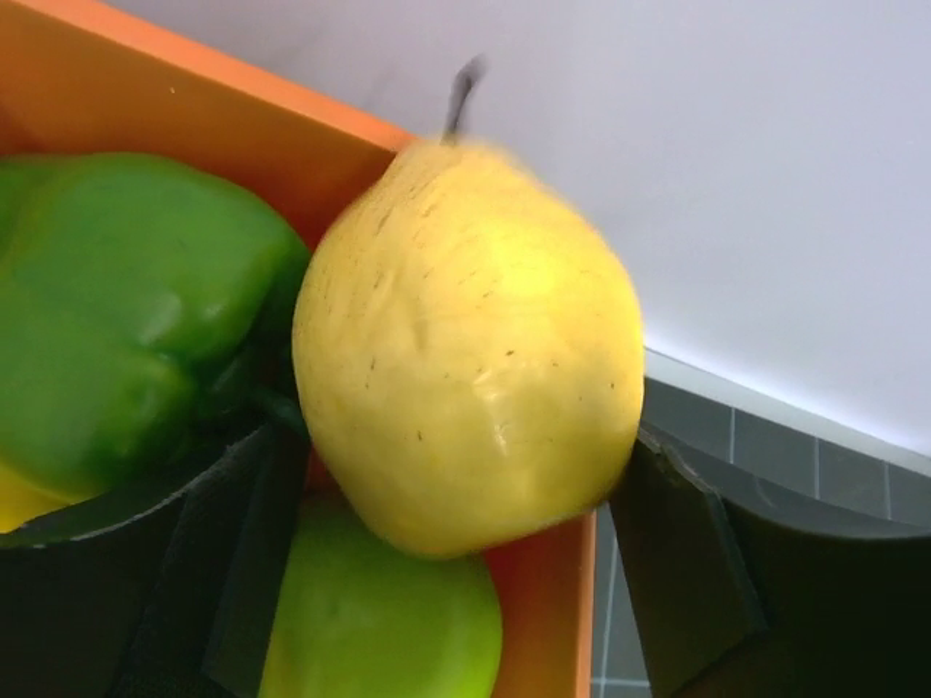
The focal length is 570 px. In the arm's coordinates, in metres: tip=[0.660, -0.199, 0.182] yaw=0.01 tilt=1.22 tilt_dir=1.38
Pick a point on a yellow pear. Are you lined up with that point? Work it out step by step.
Yellow pear: at (467, 348)
Where the gripper would land if it went straight down: (454, 421)
Gap right in the image: about -0.024 m, after correcting for the viewing angle (in raw pixels, the point is right of the landing spot)
Gap up in the image: about 0.003 m
Image right, in the arm's axes = (cos(yaw), sin(yaw)) = (cos(0.01), sin(0.01)) = (1.000, 0.010)
Image up, in the arm's axes = (-sin(yaw), cos(yaw)) = (-0.010, 1.000)
Move = gap right * image right + gap up * image up = -0.024 * (1.000, 0.010) + 0.003 * (-0.010, 1.000) = (-0.024, 0.003) m
Goal = tip + move = (0.660, -0.199) + (-0.024, 0.003) = (0.636, -0.196) m
Distance to move = sqrt((-0.024)^2 + 0.003^2) = 0.024 m
Lined up (within 0.02 m)? 0.024 >= 0.02, so no
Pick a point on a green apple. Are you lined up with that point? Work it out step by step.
Green apple: at (376, 621)
Where the gripper would land if it went straight down: (454, 421)
Gap right in the image: about -0.019 m
Gap up in the image: about -0.047 m
Image right, in the arm's axes = (cos(yaw), sin(yaw)) = (cos(0.01), sin(0.01)) = (1.000, 0.010)
Image up, in the arm's axes = (-sin(yaw), cos(yaw)) = (-0.010, 1.000)
Move = gap right * image right + gap up * image up = -0.019 * (1.000, 0.010) + (-0.047) * (-0.010, 1.000) = (-0.019, -0.047) m
Goal = tip + move = (0.660, -0.199) + (-0.019, -0.047) = (0.641, -0.246) m
Distance to move = sqrt((-0.019)^2 + (-0.047)^2) = 0.051 m
Lined up (within 0.02 m)? 0.051 >= 0.02, so no
